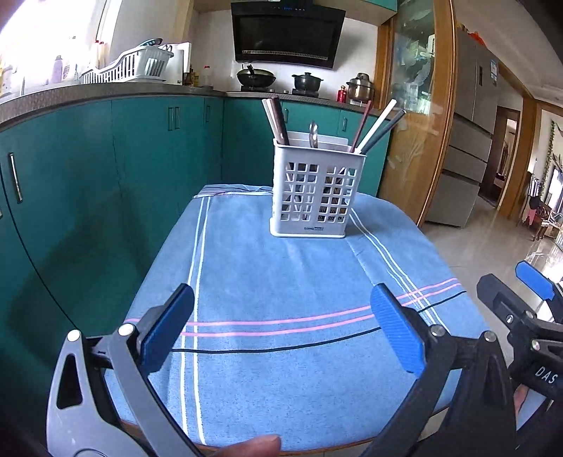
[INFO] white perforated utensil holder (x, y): (315, 192)
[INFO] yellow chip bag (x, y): not found
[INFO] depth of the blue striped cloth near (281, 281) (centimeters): 28.4
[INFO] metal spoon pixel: (313, 135)
